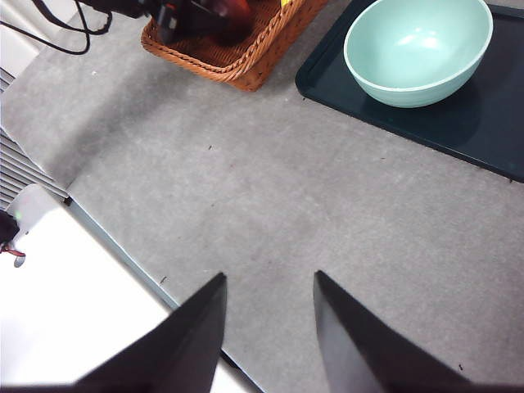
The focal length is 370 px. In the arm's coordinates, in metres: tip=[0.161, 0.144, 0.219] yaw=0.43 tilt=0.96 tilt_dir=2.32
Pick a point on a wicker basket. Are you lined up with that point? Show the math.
Wicker basket: at (244, 65)
Spot straight below the gripper: (372, 355)
Gap right in the image ≈ -0.081 m
Gap up in the image ≈ 0.269 m
Image right, in the arm's axes = (cos(yaw), sin(yaw)) = (cos(0.43), sin(0.43)) = (0.909, 0.417)
Image up, in the arm's axes = (-sin(yaw), cos(yaw)) = (-0.417, 0.909)
Move = gap right × image right + gap up × image up = -0.081 × (0.909, 0.417) + 0.269 × (-0.417, 0.909) = (-0.186, 0.211) m
New position = tip + move = (0.161, 0.144) + (-0.186, 0.211) = (-0.025, 0.355) m
Distance to move = √((-0.186)² + 0.211²) = 0.281 m
Lined up (within 0.02 m)? 0.281 ≥ 0.02, so no
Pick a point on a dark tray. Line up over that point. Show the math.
Dark tray: at (473, 126)
Spot straight below the gripper: (372, 355)
Gap right in the image ≈ 0.112 m
Gap up in the image ≈ 0.180 m
Image right, in the arm's axes = (cos(yaw), sin(yaw)) = (cos(0.43), sin(0.43)) = (0.909, 0.417)
Image up, in the arm's axes = (-sin(yaw), cos(yaw)) = (-0.417, 0.909)
Move = gap right × image right + gap up × image up = 0.112 × (0.909, 0.417) + 0.180 × (-0.417, 0.909) = (0.027, 0.210) m
New position = tip + move = (0.161, 0.144) + (0.027, 0.210) = (0.188, 0.354) m
Distance to move = √(0.027² + 0.210²) = 0.212 m
Lined up before moving (within 0.02 m)? 0.212 ≥ 0.02, so no
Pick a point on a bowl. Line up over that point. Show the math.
Bowl: at (412, 51)
Spot straight below the gripper: (372, 355)
Gap right in the image ≈ 0.080 m
Gap up in the image ≈ 0.279 m
Image right, in the arm's axes = (cos(yaw), sin(yaw)) = (cos(0.43), sin(0.43)) = (0.909, 0.417)
Image up, in the arm's axes = (-sin(yaw), cos(yaw)) = (-0.417, 0.909)
Move = gap right × image right + gap up × image up = 0.080 × (0.909, 0.417) + 0.279 × (-0.417, 0.909) = (-0.044, 0.287) m
New position = tip + move = (0.161, 0.144) + (-0.044, 0.287) = (0.117, 0.431) m
Distance to move = √((-0.044)² + 0.287²) = 0.290 m
Lined up before moving (within 0.02 m)? 0.290 ≥ 0.02, so no
